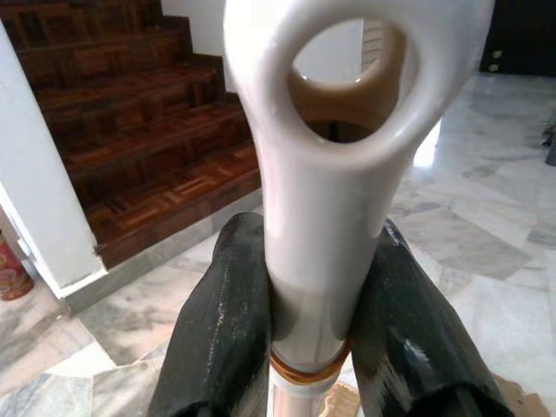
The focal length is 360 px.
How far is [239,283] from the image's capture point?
0.07 metres

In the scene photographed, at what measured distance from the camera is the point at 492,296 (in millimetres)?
1029

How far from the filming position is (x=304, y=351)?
0.265 ft

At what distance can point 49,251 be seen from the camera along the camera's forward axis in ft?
3.15

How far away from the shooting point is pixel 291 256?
0.203ft

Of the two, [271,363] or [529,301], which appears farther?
[529,301]

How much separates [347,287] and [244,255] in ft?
0.07

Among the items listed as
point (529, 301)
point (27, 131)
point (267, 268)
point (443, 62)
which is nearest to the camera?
point (443, 62)

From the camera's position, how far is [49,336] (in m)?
1.01

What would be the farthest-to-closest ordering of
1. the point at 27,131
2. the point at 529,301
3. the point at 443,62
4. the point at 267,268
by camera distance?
the point at 529,301 > the point at 27,131 > the point at 267,268 > the point at 443,62

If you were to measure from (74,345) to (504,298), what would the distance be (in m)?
1.23

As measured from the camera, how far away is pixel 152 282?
3.840 ft

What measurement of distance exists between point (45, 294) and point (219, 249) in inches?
52.55

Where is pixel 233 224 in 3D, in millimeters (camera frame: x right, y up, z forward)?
(-13, -5, 98)

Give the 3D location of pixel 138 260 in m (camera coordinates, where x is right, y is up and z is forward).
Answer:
(-0.471, -0.174, 1.166)

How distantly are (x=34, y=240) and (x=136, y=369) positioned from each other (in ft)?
1.42

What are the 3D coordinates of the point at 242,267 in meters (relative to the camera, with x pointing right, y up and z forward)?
(-0.008, -0.012, 0.071)

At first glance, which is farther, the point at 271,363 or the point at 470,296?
the point at 470,296

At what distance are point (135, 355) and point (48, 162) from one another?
21.63 inches

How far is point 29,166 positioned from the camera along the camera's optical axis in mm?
861

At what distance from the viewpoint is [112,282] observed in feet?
3.68

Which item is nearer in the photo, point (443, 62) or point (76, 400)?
point (443, 62)

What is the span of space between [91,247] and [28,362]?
1.101 ft
